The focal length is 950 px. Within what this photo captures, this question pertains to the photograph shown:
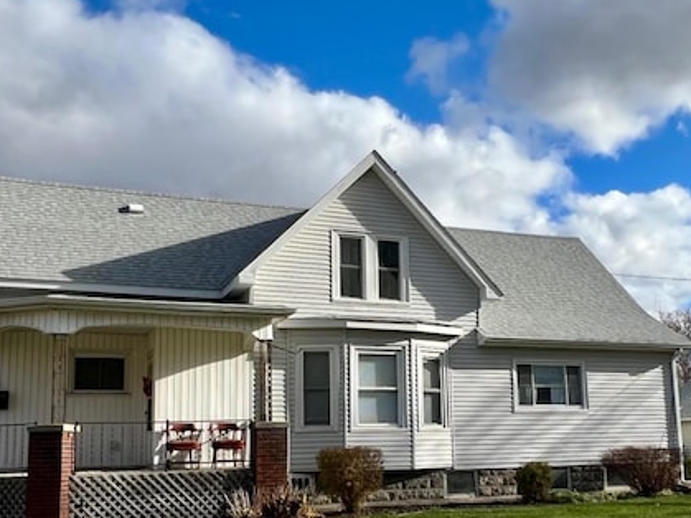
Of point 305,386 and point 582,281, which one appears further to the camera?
point 582,281

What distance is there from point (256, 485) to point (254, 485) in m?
0.05

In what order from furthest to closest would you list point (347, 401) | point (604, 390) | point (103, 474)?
point (604, 390)
point (347, 401)
point (103, 474)

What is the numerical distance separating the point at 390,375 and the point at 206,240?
5.10 metres

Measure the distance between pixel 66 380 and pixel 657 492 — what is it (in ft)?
43.1

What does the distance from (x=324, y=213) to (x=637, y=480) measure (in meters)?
9.35

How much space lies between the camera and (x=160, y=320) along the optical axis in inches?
652

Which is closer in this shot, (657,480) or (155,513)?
(155,513)

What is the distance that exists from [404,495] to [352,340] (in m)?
3.42

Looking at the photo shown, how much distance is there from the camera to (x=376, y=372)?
19.1 meters

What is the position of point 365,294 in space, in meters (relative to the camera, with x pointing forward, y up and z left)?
(19.90, -0.74, -0.42)

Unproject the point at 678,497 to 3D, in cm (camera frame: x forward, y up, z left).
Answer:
(2037, -521, -727)

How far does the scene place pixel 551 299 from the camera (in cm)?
2336

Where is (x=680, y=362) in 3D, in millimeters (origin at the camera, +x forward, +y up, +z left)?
(63525, -7015, -22754)

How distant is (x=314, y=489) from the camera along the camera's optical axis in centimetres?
1823

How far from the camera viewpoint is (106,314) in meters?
16.1

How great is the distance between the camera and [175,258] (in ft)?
65.5

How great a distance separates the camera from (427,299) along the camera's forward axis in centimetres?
2047

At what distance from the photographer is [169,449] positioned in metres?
16.9

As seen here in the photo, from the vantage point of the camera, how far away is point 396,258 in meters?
20.4

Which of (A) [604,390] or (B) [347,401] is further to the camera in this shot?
(A) [604,390]

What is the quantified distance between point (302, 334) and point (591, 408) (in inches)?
297

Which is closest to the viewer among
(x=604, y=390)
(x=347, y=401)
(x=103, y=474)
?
(x=103, y=474)
